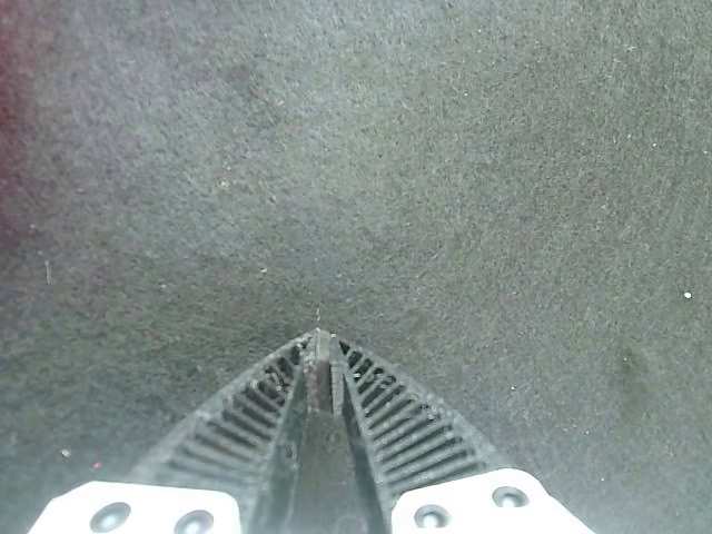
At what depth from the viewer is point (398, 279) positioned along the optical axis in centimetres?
14.1

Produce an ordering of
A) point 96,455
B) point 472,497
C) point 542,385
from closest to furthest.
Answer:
1. point 472,497
2. point 96,455
3. point 542,385

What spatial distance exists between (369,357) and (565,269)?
0.074 m

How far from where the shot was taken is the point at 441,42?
0.153m

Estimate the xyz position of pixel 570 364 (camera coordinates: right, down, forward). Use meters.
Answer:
(0.065, 0.031, 0.149)

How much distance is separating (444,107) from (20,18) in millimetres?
116

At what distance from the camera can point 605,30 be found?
0.165m

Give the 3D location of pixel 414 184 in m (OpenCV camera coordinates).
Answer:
(0.018, -0.022, 0.146)

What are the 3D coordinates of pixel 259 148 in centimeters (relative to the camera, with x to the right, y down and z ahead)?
(-2.5, -3.0, 13.7)

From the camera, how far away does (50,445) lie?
0.118 meters

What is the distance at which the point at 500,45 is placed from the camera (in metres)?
0.157

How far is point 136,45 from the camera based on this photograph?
0.134 meters

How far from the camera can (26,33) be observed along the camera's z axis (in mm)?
128

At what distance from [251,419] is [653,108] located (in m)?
0.158

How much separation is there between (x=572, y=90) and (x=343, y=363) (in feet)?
0.375

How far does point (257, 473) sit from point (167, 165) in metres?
0.083

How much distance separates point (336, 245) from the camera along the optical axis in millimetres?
139

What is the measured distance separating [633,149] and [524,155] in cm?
3.9

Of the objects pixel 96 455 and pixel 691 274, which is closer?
pixel 96 455

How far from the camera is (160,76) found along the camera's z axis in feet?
0.440

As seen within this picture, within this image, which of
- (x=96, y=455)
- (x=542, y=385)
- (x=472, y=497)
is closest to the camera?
(x=472, y=497)

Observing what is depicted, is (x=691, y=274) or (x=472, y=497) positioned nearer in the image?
(x=472, y=497)

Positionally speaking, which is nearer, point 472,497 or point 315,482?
point 472,497
